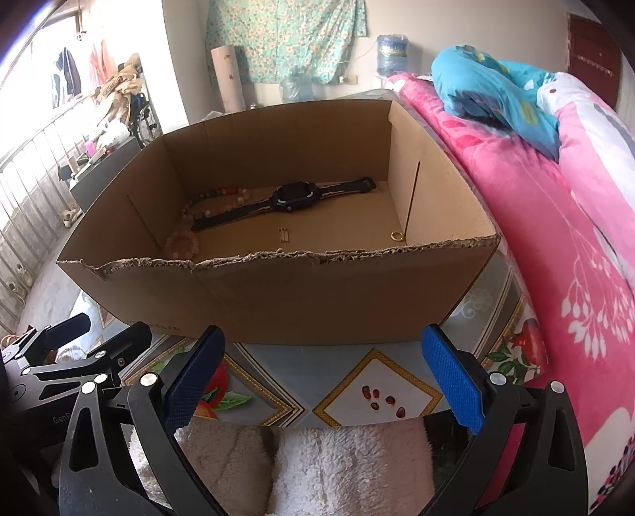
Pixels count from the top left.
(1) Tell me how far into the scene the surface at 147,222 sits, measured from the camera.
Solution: 23 cm
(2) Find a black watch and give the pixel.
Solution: 296,197
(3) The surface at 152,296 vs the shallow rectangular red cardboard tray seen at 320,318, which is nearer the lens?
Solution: not visible
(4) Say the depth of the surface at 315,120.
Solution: 24 cm
